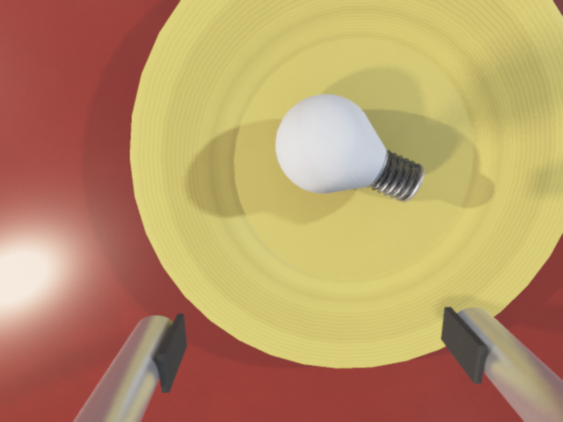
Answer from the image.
What's the camera's distance to the plate at (364, 243) (millimetres)? Return JSON.
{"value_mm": 166}
What's the camera's distance to the bulb at (340, 151) (millimetres)? Return JSON.
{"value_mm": 119}
What's the camera's distance to the spot at (162, 251) (millimetres)? Return JSON.
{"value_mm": 153}
What's the camera's distance to the spot at (440, 383) (millimetres)? Return JSON.
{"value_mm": 190}
What's the camera's distance to the spot at (339, 302) (millimetres)? Return JSON.
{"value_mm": 168}
